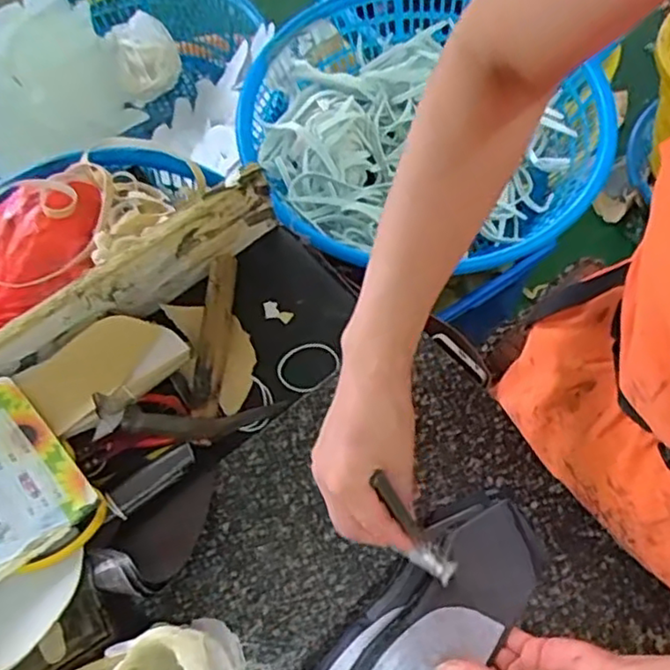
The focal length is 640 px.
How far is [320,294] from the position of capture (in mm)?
654

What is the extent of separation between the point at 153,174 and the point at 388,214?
2.014 feet

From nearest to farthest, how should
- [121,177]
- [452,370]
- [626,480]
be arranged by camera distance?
[626,480], [452,370], [121,177]

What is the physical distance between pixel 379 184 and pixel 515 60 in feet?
1.967

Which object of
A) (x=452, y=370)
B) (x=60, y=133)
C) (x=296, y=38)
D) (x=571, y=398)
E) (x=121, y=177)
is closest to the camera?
(x=571, y=398)

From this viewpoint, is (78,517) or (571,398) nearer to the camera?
(571,398)

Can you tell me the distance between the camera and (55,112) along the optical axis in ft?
3.960

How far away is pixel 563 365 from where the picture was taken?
44.7 cm

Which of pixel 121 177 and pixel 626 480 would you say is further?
pixel 121 177

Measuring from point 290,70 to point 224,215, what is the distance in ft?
1.579

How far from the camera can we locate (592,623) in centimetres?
47.9

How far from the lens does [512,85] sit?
38.4 cm

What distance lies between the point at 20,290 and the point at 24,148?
482 millimetres

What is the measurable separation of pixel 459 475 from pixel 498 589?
0.328 ft

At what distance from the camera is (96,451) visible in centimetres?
57.3

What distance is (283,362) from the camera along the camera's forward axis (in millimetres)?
621

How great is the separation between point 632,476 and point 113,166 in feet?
2.526

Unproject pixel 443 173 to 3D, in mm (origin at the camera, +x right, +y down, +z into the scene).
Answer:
(66, -95, 394)

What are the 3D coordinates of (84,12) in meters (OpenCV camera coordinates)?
(-0.429, -0.549, 1.213)

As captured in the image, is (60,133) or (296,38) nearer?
(296,38)

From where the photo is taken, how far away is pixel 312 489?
21.52 inches

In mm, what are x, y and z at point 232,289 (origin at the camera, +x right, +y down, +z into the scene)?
(-98, -42, 643)

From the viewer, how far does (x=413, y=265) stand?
0.406 metres
